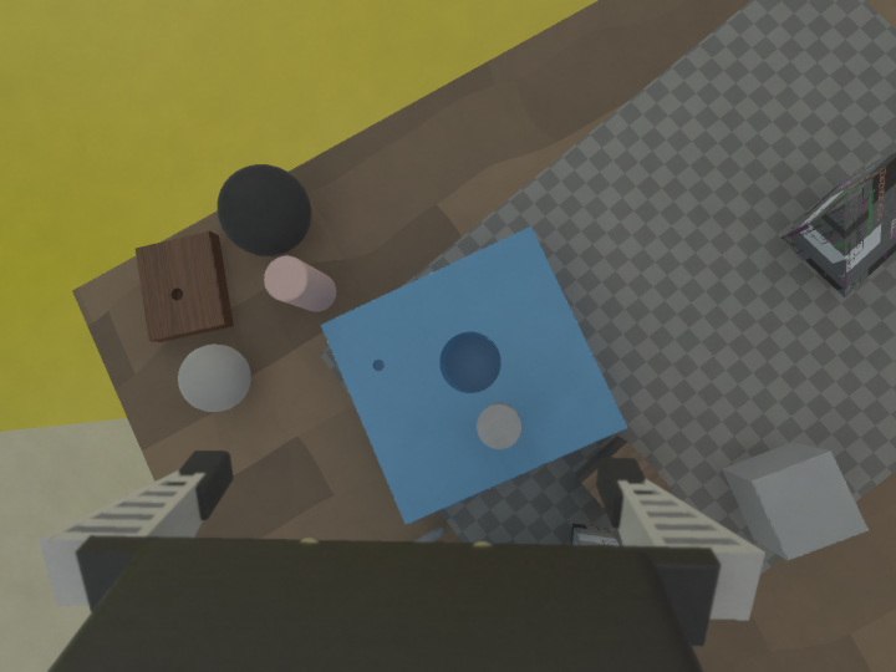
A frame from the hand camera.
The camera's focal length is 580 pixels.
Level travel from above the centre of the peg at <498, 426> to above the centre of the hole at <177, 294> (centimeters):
23 centimetres
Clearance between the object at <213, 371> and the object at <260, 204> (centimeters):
6 centimetres
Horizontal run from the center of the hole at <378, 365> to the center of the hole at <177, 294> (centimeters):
15 centimetres
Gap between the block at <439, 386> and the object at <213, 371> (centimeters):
6 centimetres
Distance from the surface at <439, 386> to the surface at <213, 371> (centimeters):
14 centimetres
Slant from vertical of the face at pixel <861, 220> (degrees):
37°
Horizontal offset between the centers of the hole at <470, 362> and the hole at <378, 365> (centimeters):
5 centimetres
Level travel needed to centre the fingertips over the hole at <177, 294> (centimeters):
21 centimetres
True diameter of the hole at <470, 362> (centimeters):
4 centimetres
